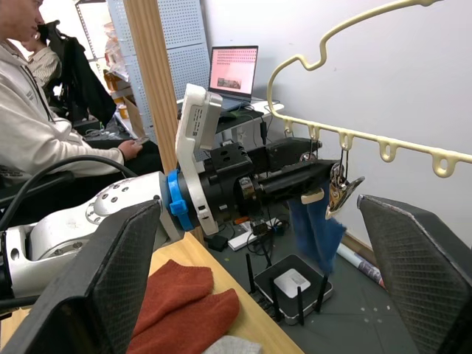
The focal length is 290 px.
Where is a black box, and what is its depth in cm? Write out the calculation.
Location: (291, 284)
Edges: (275, 264), (313, 309)
Apparent span = sqrt((313 - 275)**2 + (309 - 264)**2) = 59 px
Physical span ~ 21.7 cm
Distance from the camera = focal length * physical span / apparent span = 290 * 21.7 / 59 = 106.7 cm
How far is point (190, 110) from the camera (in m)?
0.19
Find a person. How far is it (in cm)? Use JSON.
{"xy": [29, 110], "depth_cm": 84.3}
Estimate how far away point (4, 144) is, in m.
0.81
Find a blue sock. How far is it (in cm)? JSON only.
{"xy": [319, 226], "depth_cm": 26.6}
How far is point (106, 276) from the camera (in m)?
0.06
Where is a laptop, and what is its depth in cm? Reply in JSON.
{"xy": [231, 69], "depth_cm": 132.4}
